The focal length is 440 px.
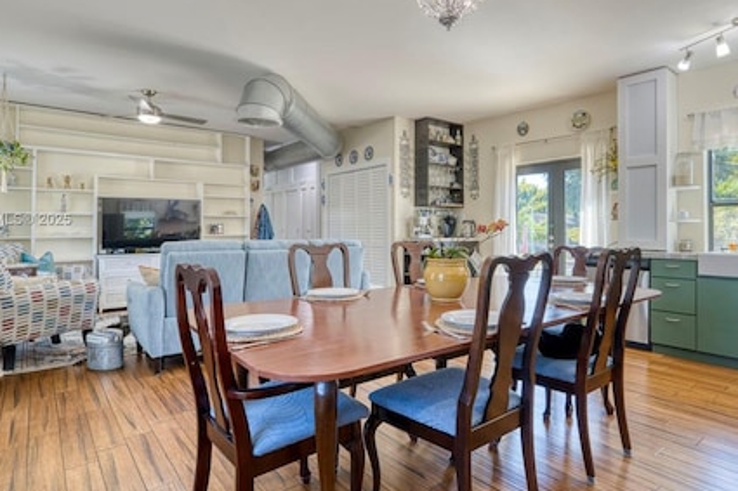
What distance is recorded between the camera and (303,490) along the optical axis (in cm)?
204

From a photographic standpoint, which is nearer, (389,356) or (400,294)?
(389,356)

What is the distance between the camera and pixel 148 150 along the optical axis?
273 inches

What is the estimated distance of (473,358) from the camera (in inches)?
55.5

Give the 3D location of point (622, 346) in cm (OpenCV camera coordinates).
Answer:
(128, 50, 216)

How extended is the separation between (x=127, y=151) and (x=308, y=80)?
12.0 feet

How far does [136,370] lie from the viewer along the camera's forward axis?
3.72 metres

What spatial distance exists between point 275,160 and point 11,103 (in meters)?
3.92

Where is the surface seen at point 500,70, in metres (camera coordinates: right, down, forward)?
(1.28, -1.70, 4.10)

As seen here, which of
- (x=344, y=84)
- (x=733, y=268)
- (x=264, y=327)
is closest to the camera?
(x=264, y=327)

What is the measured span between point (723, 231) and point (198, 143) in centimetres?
704

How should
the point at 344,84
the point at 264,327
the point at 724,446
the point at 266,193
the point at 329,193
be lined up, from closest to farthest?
the point at 264,327 < the point at 724,446 < the point at 344,84 < the point at 329,193 < the point at 266,193

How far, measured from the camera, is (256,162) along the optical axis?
25.9ft

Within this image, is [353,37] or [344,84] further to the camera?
[344,84]

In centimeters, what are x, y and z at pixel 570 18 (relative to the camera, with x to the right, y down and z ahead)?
(146, -165, 301)

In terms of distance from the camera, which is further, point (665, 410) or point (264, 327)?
point (665, 410)

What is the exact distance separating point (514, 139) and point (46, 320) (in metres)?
5.16

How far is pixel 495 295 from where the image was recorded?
2175 millimetres

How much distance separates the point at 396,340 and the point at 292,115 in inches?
149

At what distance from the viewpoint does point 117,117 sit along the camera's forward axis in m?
6.55

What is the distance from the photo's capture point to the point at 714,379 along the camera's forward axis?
3.18m

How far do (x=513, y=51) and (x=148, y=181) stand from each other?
214 inches

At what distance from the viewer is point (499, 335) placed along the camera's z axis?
1467 mm
